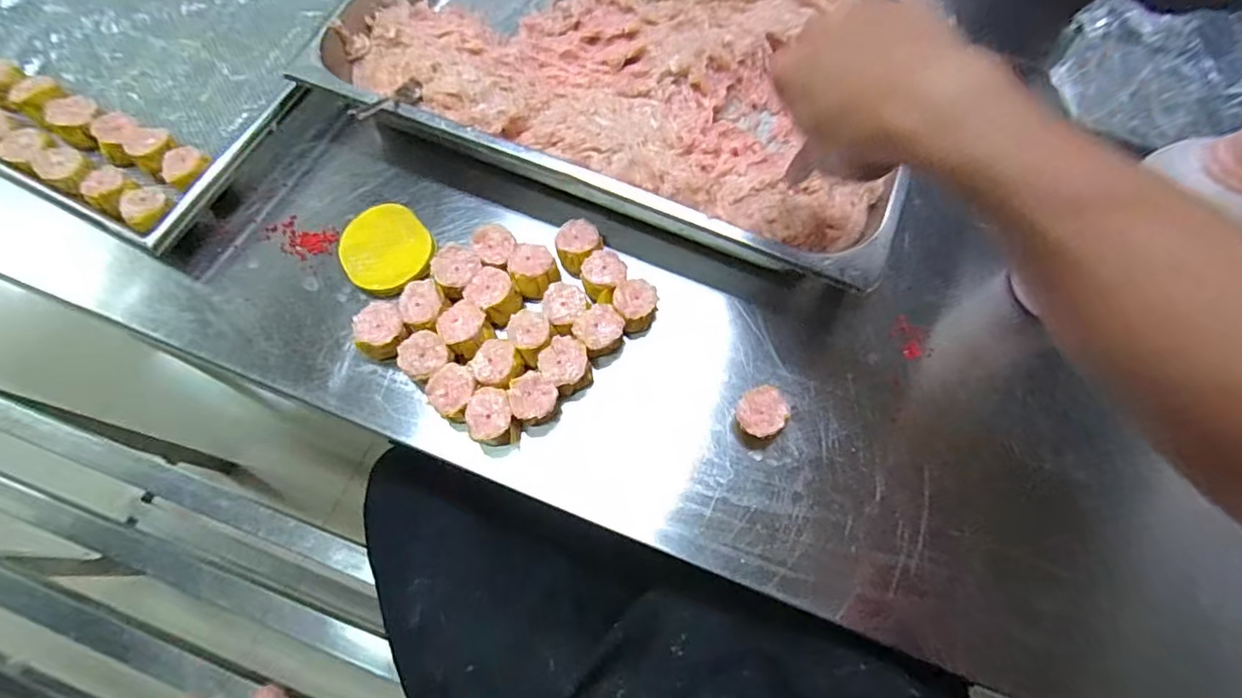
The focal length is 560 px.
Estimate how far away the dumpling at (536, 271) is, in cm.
45.8
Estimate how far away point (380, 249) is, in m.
0.467
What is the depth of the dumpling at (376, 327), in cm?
43.6
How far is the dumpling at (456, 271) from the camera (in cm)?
45.4
